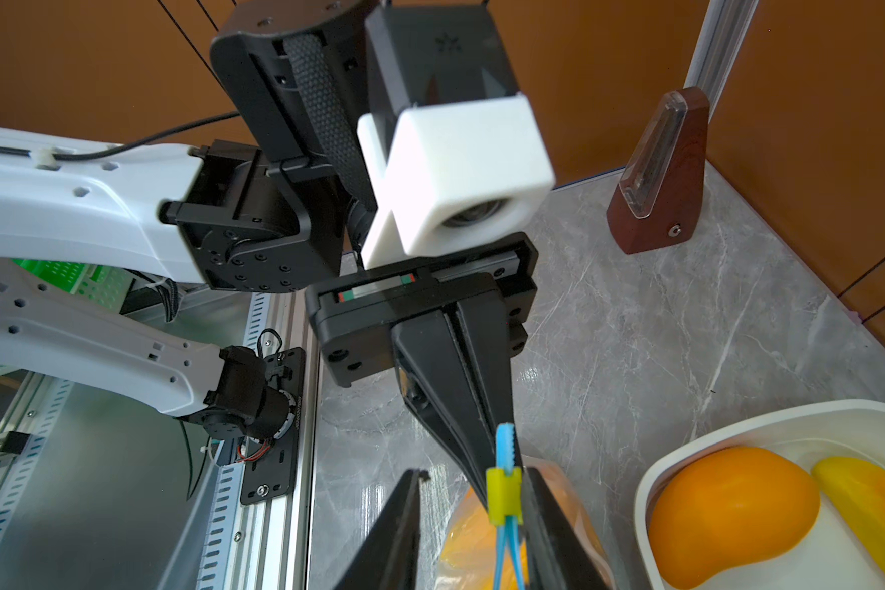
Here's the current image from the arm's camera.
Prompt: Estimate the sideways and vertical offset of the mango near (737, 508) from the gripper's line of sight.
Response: Right by 23.7 cm and down by 20.7 cm.

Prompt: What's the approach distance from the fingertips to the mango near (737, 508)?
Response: ~12.9 cm.

